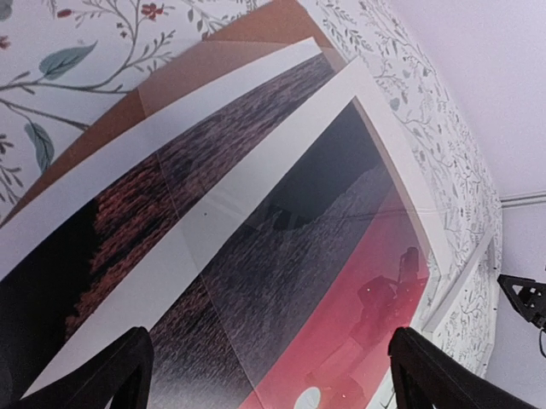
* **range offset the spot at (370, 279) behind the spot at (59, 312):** 13 cm
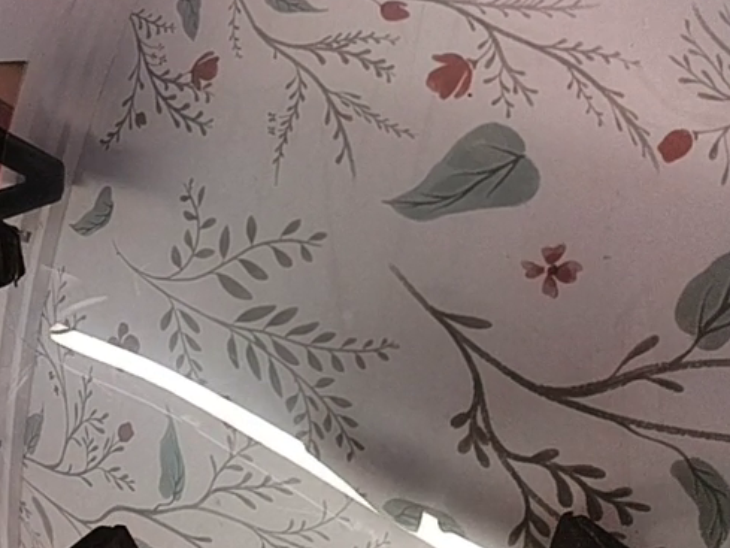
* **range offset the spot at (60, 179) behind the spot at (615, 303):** 6 cm
